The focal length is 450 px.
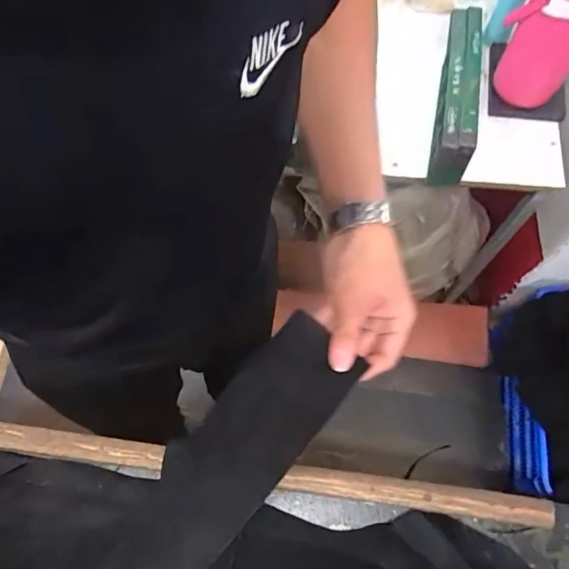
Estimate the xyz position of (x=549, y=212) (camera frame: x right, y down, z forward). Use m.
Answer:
(0.717, -0.180, 1.329)

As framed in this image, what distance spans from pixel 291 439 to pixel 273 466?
0.027 meters

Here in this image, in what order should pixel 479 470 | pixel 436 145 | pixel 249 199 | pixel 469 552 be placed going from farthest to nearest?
pixel 479 470, pixel 436 145, pixel 469 552, pixel 249 199

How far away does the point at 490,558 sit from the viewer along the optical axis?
0.439 metres

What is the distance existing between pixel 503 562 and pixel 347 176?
0.411 m

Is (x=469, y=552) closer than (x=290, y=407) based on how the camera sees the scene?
No

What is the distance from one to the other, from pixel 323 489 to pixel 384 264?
240mm

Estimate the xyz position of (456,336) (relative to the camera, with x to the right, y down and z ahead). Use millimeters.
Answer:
(590, 194, 1599)

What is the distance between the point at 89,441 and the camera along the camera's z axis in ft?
1.539

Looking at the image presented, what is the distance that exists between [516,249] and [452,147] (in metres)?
0.666

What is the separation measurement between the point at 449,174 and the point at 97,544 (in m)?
0.891

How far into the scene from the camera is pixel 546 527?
1.461 ft

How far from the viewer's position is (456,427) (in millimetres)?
1434

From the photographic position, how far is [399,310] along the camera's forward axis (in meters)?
0.404

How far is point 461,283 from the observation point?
1.541 m

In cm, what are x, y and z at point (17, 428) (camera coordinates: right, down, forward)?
(-30.0, 16.2, 47.0)

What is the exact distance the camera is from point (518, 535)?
45.0cm

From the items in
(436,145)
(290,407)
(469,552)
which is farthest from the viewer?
(436,145)

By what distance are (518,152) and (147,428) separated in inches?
39.28

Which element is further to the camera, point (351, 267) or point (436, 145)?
point (436, 145)

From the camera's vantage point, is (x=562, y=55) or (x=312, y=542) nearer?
(x=312, y=542)

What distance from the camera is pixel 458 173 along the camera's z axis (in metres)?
0.975

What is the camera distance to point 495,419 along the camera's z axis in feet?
4.577
